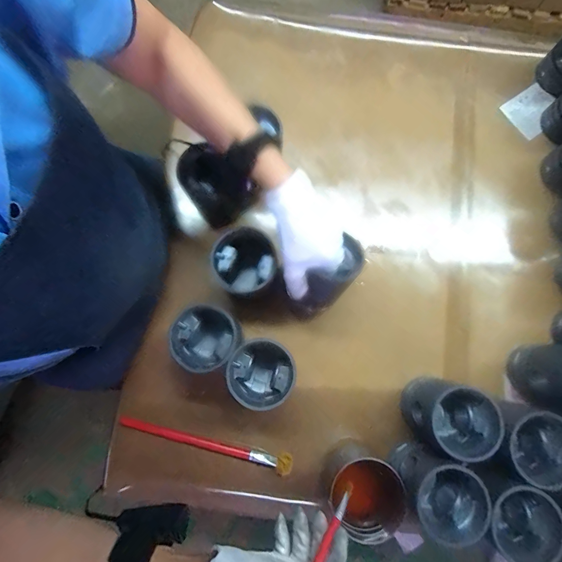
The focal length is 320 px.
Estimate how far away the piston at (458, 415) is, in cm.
44.7
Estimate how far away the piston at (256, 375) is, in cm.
46.7
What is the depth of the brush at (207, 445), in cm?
48.8
